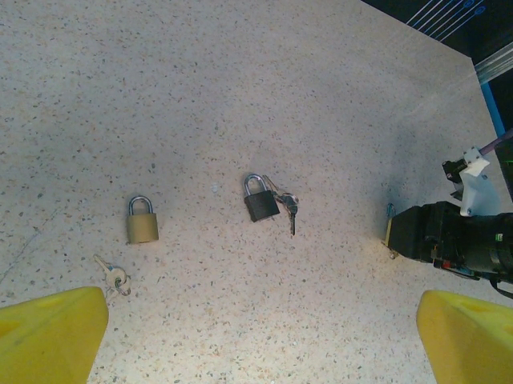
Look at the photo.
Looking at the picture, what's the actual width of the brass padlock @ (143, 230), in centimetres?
Just about 2.4 centimetres.
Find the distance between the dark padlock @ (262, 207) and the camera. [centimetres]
32.7 centimetres or so.
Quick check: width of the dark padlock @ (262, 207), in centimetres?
About 3.1 centimetres, judging by the image.
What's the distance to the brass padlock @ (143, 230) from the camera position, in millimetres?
It's roughly 268 millimetres from the lens.
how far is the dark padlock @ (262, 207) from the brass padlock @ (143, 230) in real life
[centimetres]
It's about 12.1 centimetres.
